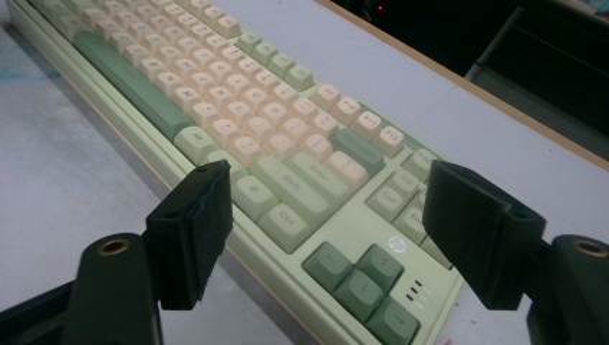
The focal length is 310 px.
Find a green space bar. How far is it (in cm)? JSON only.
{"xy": [155, 105], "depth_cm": 18.6}
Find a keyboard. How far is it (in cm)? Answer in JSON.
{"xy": [206, 97], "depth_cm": 20.7}
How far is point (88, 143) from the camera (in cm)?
18.8
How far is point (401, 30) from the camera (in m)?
1.67
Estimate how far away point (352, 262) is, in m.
0.15
